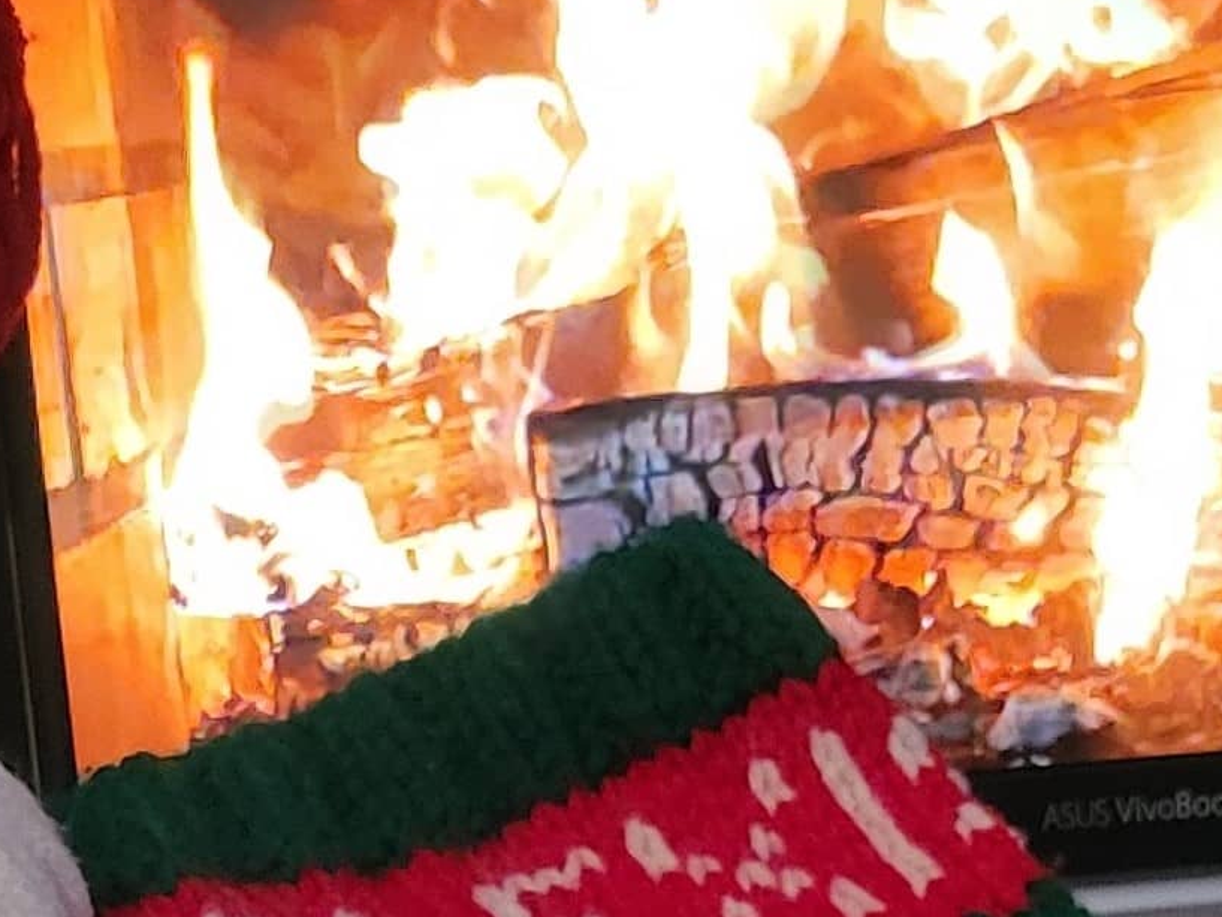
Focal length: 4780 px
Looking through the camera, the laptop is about 32.6 inches away.
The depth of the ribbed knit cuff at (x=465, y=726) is 29.1 inches.
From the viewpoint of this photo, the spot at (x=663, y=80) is 32.1 inches away.
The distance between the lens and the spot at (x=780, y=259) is 32.4 inches.
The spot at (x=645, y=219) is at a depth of 32.2 inches.
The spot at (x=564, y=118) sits 32.0 inches from the camera.
